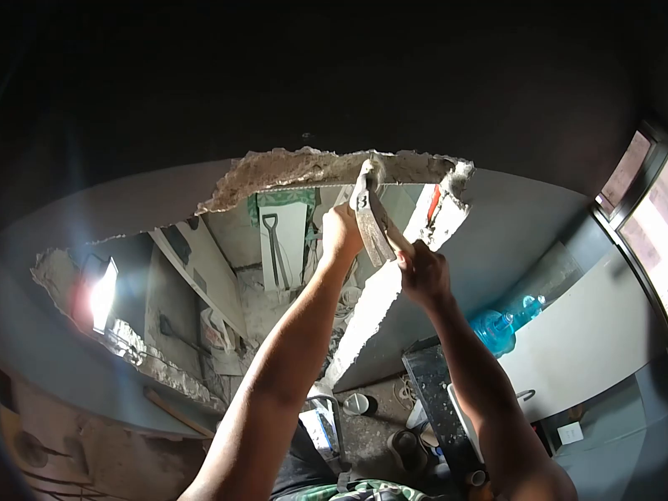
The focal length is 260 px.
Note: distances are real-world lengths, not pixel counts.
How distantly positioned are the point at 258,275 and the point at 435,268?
9.715ft

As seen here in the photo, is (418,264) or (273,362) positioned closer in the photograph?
(273,362)

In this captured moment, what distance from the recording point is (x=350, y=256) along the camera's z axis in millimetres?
419

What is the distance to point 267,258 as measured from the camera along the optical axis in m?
2.51

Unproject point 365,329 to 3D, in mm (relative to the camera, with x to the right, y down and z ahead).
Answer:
(123, 316, 990)

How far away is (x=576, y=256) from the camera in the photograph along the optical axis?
0.98 metres

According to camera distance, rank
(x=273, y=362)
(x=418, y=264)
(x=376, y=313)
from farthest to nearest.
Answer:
1. (x=376, y=313)
2. (x=418, y=264)
3. (x=273, y=362)

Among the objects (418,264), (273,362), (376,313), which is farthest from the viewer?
(376,313)

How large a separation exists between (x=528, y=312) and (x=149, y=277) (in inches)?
94.28

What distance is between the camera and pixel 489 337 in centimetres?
113.5

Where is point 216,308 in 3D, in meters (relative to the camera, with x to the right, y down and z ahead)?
(-0.966, 0.452, 1.894)

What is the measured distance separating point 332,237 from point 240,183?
176 mm

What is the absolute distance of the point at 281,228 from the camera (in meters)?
2.44

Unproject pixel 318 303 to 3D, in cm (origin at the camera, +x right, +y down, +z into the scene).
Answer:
(-2.3, 7.7, 37.3)

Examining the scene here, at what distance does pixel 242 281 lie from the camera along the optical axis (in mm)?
3112

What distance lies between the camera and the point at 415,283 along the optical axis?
395 millimetres

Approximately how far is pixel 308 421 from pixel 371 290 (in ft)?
2.14

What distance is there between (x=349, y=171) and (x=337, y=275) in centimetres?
18.8

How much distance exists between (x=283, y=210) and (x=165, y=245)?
50.70 inches

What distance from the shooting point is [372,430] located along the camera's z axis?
1934 millimetres

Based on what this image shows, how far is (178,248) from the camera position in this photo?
1333 millimetres
